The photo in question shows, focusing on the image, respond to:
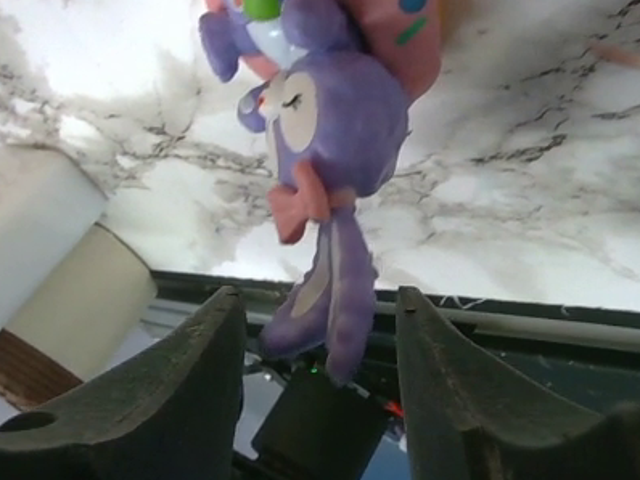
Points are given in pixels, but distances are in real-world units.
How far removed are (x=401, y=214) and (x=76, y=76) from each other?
0.491 ft

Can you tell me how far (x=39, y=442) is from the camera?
0.217ft

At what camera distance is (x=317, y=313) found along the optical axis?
12.2 cm

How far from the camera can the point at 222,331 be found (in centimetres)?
11.6

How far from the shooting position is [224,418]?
114 mm

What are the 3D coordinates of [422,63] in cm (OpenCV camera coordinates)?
(2.2, -3.8, 13.2)

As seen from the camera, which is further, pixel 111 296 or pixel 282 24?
pixel 111 296

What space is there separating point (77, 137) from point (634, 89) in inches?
10.43

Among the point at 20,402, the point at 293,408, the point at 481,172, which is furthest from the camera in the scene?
the point at 20,402

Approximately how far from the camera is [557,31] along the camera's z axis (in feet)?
0.420

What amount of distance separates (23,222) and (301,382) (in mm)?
172

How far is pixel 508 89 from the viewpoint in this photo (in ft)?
0.483

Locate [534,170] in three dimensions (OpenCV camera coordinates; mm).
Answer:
(57, -18, 164)

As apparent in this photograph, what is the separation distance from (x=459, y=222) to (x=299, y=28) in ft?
0.337

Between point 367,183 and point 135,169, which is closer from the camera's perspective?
point 367,183

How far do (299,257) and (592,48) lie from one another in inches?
7.14

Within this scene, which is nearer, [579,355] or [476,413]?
[476,413]

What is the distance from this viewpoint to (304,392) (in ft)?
1.141

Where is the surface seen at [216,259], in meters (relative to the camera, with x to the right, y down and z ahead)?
(-0.057, 0.010, 0.350)

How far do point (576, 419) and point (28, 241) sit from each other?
1.073 feet

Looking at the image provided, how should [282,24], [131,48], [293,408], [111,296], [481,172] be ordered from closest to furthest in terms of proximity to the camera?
[282,24] → [481,172] → [131,48] → [293,408] → [111,296]

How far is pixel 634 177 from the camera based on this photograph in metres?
0.148

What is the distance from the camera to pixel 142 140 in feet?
0.917
